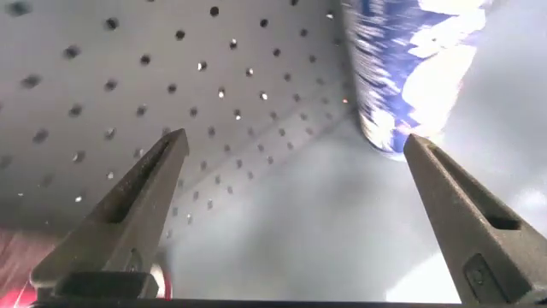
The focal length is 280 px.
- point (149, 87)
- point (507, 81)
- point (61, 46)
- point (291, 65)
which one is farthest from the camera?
point (507, 81)

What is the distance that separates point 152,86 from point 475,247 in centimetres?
18.0

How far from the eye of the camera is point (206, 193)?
0.880ft

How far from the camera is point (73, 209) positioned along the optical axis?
0.676 ft

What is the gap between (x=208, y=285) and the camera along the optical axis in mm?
255

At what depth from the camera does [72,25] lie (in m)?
0.136

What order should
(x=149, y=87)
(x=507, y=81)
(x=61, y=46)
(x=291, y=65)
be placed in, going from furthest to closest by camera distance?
(x=507, y=81) > (x=291, y=65) > (x=149, y=87) > (x=61, y=46)

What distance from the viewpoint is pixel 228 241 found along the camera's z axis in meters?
0.271

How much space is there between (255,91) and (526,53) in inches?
10.92

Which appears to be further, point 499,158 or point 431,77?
point 499,158

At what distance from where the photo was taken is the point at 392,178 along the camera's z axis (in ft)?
0.825

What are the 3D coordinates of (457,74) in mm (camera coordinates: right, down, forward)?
(122, -54, 184)

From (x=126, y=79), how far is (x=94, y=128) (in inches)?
1.54

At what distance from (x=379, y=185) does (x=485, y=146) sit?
9.6cm

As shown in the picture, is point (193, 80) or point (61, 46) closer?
point (61, 46)

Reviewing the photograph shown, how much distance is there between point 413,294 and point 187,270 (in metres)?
0.196

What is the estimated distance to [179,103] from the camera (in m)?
0.194

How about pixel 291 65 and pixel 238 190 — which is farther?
pixel 238 190

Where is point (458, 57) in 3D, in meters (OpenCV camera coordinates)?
(0.114, -0.061, 0.171)

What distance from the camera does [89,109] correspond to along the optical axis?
0.166 metres

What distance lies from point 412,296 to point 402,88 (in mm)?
150

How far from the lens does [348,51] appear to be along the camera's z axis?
239mm

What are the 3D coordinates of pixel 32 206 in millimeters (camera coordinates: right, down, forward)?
(-164, 34, 188)
